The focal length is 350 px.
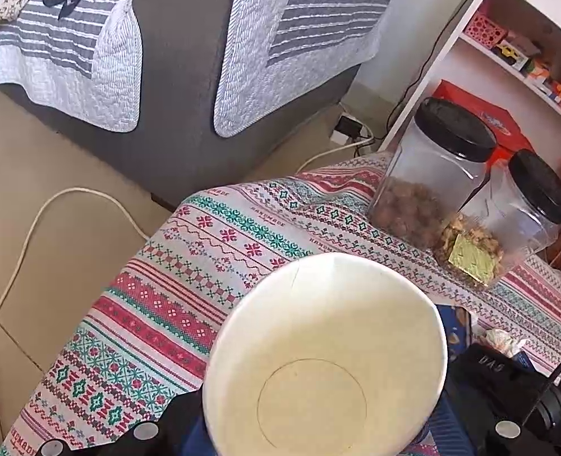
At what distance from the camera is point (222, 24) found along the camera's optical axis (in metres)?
0.34

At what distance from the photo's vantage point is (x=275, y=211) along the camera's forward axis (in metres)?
0.39

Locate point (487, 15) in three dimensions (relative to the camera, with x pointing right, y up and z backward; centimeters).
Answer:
(53.9, 62.6, -70.3)

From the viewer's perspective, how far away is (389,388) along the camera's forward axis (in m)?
0.10

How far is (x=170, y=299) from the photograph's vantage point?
0.888 ft

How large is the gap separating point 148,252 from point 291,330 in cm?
22.7

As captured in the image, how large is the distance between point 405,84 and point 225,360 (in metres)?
1.17

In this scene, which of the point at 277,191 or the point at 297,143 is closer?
the point at 277,191

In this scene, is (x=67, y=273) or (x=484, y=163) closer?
(x=484, y=163)

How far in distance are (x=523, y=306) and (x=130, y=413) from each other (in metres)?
0.48

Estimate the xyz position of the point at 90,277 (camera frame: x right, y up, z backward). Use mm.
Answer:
(-330, -72, -525)

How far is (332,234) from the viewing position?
384 mm

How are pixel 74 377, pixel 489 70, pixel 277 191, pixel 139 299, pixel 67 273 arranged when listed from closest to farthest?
pixel 74 377 < pixel 139 299 < pixel 277 191 < pixel 67 273 < pixel 489 70

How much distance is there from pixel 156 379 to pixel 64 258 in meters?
0.43

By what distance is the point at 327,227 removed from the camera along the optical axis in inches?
15.33

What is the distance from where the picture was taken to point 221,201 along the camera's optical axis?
14.04 inches

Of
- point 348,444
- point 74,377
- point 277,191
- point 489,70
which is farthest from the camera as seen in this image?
point 489,70

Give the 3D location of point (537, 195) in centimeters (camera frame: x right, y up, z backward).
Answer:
(24.5, 4.1, -26.7)

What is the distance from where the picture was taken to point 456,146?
0.29 metres

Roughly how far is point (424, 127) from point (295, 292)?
26.9 cm

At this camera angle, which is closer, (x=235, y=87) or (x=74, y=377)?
(x=74, y=377)

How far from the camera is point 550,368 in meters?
0.33

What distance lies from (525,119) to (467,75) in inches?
9.85
